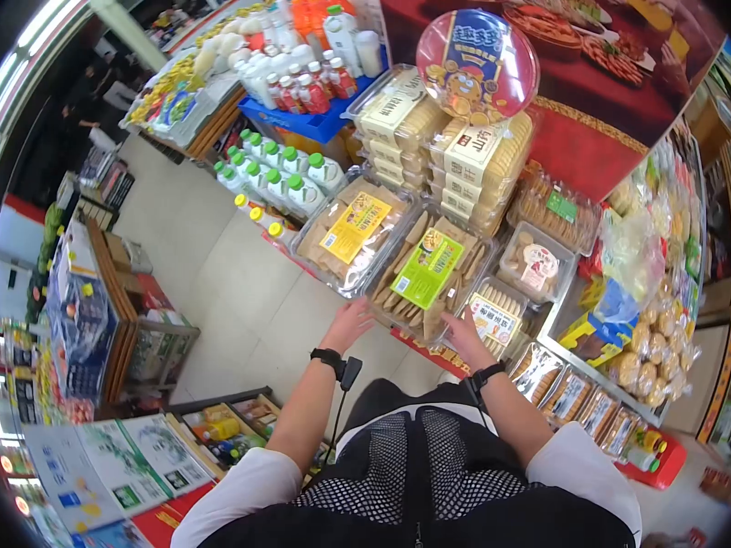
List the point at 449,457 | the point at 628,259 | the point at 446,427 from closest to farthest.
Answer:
the point at 449,457, the point at 446,427, the point at 628,259

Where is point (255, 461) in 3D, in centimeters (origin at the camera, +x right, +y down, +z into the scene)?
(-15.4, 25.9, 30.4)

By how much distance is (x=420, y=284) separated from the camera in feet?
2.242

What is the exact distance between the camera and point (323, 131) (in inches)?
27.39

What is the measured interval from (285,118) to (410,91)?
409 millimetres

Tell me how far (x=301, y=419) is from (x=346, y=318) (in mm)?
241

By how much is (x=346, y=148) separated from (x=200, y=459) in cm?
122.7

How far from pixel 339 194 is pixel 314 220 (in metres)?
0.106

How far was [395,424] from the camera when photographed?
444 millimetres

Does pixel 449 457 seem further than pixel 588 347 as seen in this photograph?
No

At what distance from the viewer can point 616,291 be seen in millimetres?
511

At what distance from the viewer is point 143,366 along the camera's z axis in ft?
4.586

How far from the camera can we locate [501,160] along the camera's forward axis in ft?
1.562

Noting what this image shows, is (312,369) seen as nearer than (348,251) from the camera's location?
Yes

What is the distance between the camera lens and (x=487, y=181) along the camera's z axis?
1.631ft

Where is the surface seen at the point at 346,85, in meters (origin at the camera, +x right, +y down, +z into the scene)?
(-0.057, -0.526, 0.652)

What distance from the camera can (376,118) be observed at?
55.1cm

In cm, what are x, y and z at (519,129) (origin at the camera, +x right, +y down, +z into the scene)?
(33.2, -31.7, 48.5)

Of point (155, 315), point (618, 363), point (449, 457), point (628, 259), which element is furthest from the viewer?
point (155, 315)

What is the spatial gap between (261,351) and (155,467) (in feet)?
3.550

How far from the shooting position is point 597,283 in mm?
589

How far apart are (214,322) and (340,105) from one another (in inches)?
65.13
